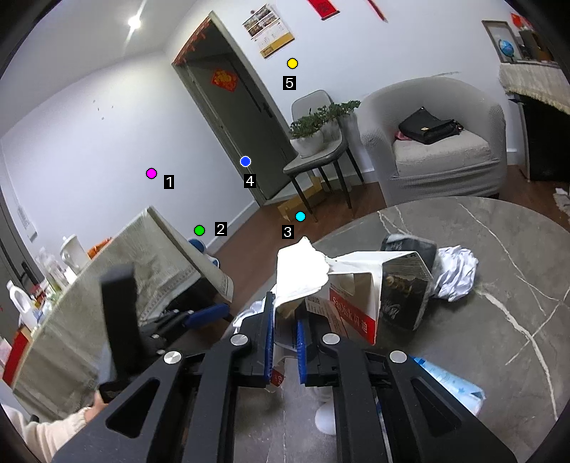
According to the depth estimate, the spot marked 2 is two hundred centimetres from the camera.
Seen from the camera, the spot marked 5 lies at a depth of one hundred twenty-three centimetres.
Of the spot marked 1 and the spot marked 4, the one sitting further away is the spot marked 4.
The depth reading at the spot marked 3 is one hundred seventy-five centimetres.
